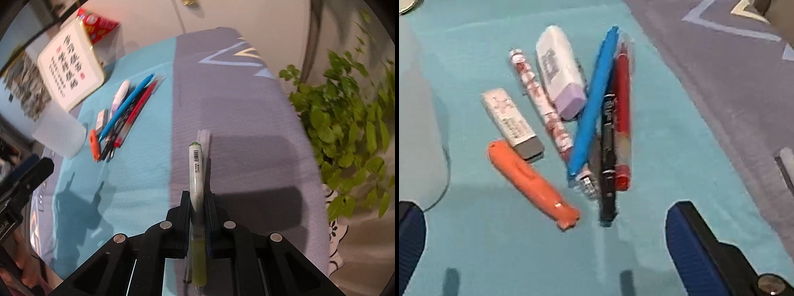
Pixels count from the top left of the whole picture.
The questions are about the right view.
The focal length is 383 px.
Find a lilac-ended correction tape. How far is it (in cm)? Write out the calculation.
Location: (562, 71)
Edge pixels: (542, 80), (578, 66)
Span in pixels = sqrt((578 - 542)**2 + (80 - 66)**2) = 39 px
True span ~ 2.6 cm
Depth = focal length * true span / span in pixels = 383 * 2.6 / 39 = 25.5 cm
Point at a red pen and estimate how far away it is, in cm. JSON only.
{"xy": [623, 118], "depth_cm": 24.3}
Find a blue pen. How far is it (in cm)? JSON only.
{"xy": [595, 105], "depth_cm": 23.5}
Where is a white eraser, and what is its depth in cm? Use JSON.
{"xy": [514, 124], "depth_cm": 23.2}
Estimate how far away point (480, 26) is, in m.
0.31
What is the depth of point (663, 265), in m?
0.18
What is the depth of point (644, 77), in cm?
28.2
